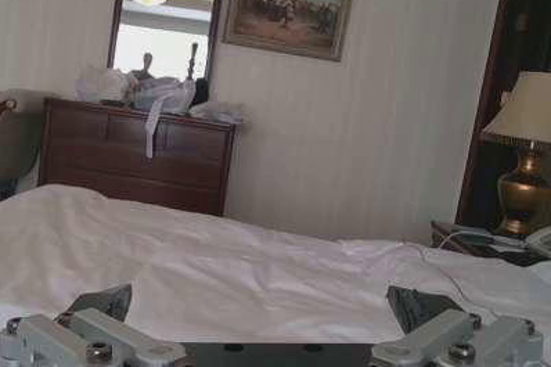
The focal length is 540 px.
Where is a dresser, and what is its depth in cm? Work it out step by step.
Pixel: (140, 150)
Opposite edges: (42, 137), (229, 169)
Apparent size = sqrt((229 - 42)^2 + (169 - 137)^2) = 190 px
True size: about 116.0 cm
Depth = focal length * true size / apparent size = 540 * 116.0 / 190 = 329.7 cm
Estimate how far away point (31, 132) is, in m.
3.51
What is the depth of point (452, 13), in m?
3.60
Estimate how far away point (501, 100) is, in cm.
350.7
